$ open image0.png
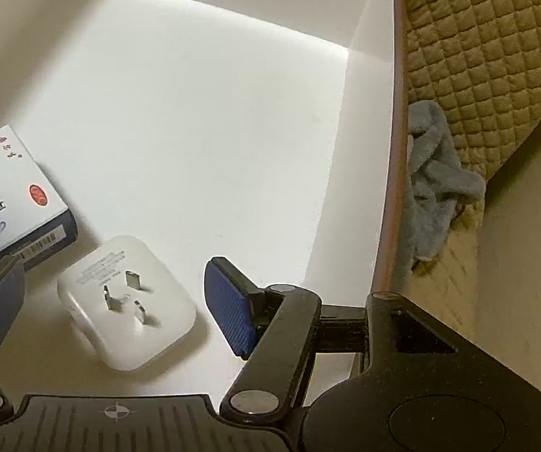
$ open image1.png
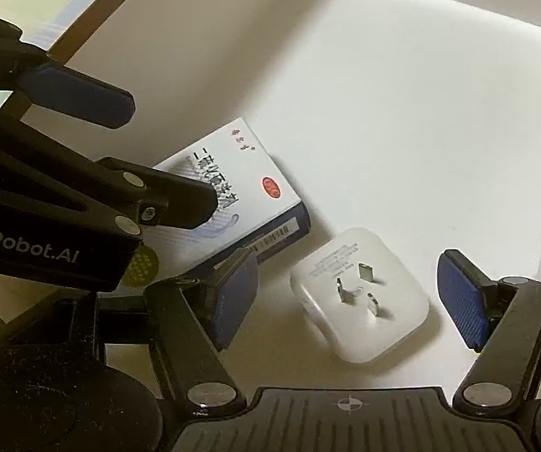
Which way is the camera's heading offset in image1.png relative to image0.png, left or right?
left
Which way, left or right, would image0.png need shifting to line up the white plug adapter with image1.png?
right
